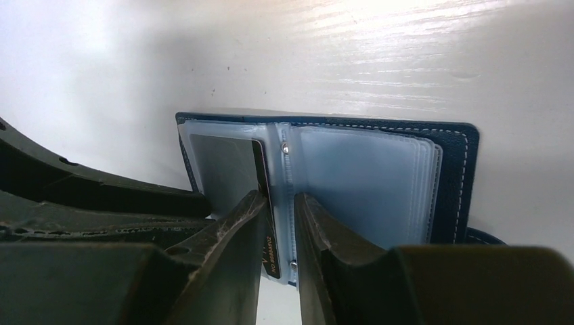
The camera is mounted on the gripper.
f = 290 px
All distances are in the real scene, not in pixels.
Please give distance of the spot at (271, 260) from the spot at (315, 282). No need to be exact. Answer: 0.10 m
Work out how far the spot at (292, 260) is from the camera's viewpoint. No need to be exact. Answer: 0.17 m
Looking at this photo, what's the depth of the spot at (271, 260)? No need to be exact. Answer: 0.17 m
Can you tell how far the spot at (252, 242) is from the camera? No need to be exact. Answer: 0.11 m
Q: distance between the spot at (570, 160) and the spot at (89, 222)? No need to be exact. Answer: 0.18 m
